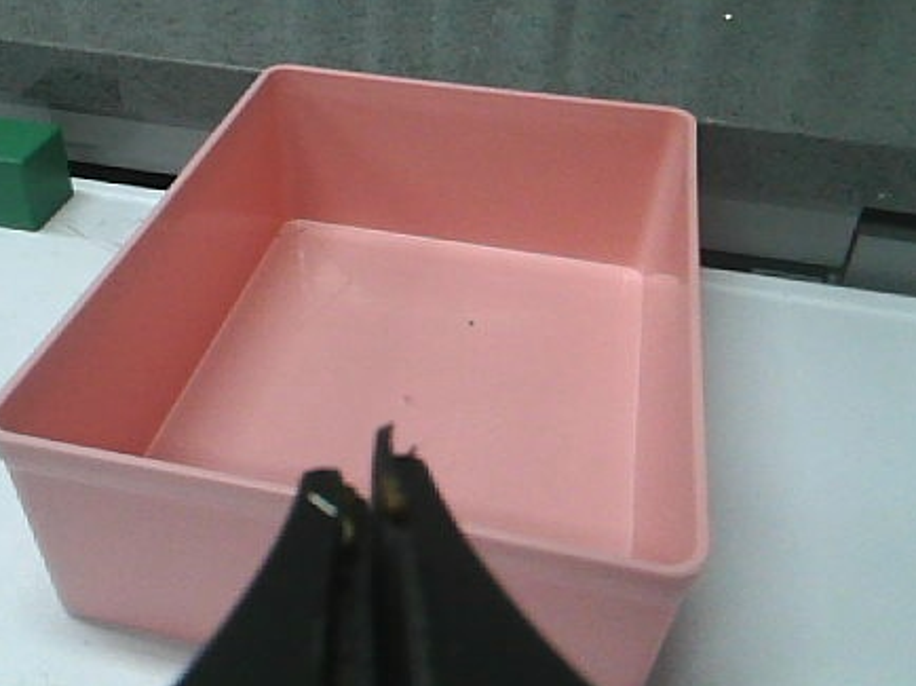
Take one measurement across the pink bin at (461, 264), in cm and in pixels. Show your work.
Physical span ≈ 23.6 cm
Opposite edges: (65, 317), (701, 416)
Apparent span = √((701 - 65)² + (416 - 317)²) = 644 px
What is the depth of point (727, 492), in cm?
46.8
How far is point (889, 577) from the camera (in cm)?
42.9
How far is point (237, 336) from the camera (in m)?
0.549
